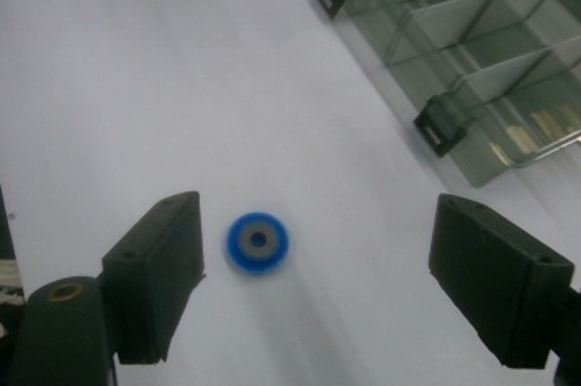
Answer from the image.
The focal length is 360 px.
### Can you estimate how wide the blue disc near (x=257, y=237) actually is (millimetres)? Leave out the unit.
27

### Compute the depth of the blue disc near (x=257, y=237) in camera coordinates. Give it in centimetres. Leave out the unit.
16.9

